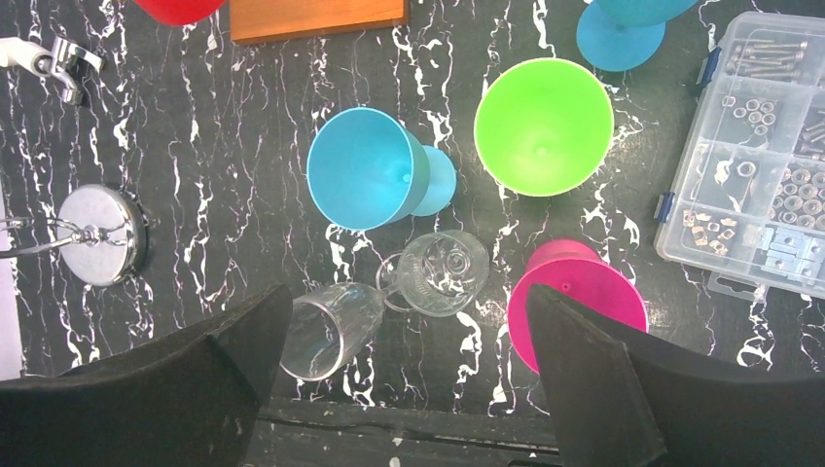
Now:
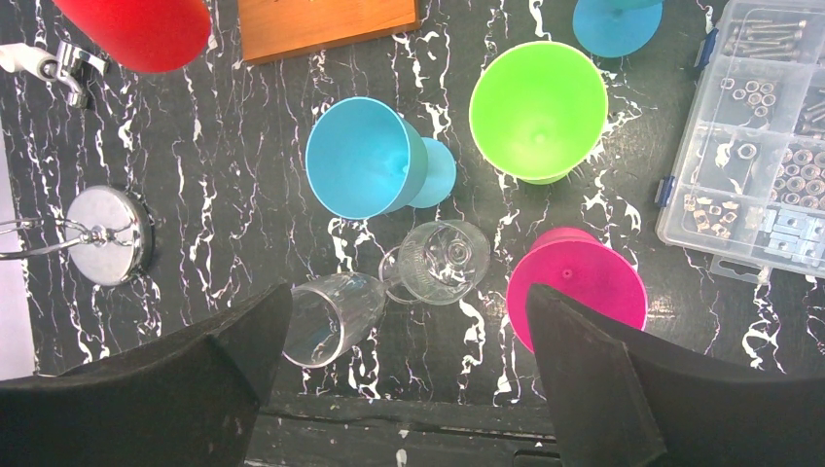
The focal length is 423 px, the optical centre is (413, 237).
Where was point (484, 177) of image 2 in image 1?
[483, 187]
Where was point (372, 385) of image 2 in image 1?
[366, 393]
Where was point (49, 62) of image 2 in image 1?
[43, 58]
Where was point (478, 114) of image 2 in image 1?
[482, 127]
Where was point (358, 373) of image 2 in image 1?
[353, 380]
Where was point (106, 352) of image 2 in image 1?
[96, 353]
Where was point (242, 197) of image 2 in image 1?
[239, 200]
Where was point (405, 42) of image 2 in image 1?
[407, 49]
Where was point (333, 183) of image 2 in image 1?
[334, 192]
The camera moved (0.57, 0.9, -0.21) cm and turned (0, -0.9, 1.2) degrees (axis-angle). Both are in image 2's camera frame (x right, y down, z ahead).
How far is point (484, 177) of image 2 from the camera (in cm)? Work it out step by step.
Match in image 1: (483, 187)
Lens distortion: small
With the camera's turn undone = (483, 187) rotated by (0, 0.9, -1.2) degrees = (489, 185)
Shift in y = 185 − 177 = 8 px, too small to triangulate
Depth by eye ≈ 43.6 cm
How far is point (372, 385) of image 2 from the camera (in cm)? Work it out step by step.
Match in image 1: (366, 393)
Lens distortion: small
With the camera's turn undone = (366, 393) rotated by (0, 0.9, -1.2) degrees = (376, 394)
Shift in y = 394 − 385 = 9 px, too small to triangulate
Depth by eye ≈ 49.6 cm
